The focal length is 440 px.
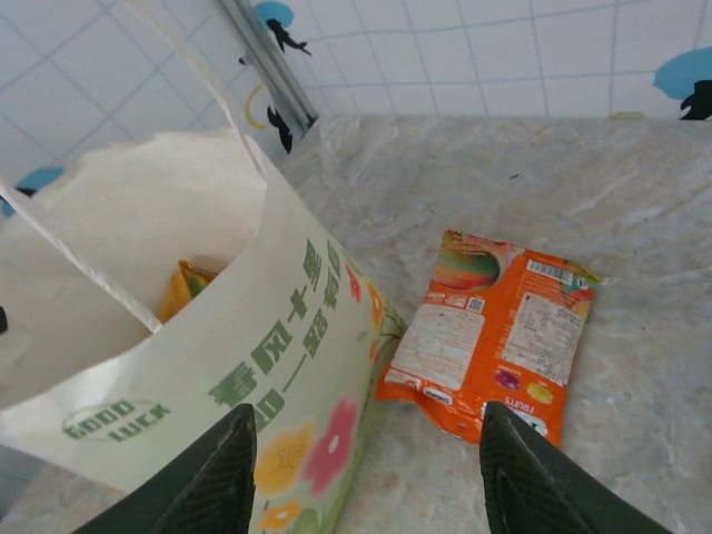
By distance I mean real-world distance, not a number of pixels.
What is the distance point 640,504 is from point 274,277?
268mm

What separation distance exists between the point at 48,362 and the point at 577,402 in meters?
0.359

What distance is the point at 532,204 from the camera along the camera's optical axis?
0.438m

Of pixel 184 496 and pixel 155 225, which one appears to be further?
pixel 155 225

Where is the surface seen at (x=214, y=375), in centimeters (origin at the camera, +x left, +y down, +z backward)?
(5.8, 4.3, -17.3)

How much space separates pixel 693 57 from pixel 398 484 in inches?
18.02

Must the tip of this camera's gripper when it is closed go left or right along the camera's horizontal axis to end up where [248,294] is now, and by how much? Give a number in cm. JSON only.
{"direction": "left", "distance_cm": 4.7}

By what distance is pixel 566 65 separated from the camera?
1.514 feet

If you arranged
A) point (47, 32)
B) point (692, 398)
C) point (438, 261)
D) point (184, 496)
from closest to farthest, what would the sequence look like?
point (184, 496) < point (692, 398) < point (438, 261) < point (47, 32)

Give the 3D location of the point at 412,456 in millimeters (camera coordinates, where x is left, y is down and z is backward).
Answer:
(-41, 150, -345)

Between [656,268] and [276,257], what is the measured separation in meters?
0.318

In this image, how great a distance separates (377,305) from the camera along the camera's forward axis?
0.325m

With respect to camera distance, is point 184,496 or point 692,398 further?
point 692,398

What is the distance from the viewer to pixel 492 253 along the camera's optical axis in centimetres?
37.2

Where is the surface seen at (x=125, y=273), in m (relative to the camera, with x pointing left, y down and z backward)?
(0.168, 0.004, -0.309)

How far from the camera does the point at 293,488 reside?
0.829 feet

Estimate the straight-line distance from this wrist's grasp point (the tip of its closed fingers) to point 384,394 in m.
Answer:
0.245

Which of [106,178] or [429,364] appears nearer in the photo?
[106,178]

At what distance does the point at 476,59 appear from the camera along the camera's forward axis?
513mm

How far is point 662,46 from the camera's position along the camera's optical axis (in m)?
0.400

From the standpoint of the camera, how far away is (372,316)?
30.8 centimetres

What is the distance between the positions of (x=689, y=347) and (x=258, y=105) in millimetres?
657

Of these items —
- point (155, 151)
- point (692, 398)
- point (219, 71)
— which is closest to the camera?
point (155, 151)

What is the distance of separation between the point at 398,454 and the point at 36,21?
58.7 cm

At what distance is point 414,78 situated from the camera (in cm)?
58.7

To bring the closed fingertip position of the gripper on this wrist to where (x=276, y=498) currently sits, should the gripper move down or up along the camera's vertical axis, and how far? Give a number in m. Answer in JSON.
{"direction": "down", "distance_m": 0.097}

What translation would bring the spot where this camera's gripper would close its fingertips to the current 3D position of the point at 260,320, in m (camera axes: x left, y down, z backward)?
(0.044, -0.012, -0.091)
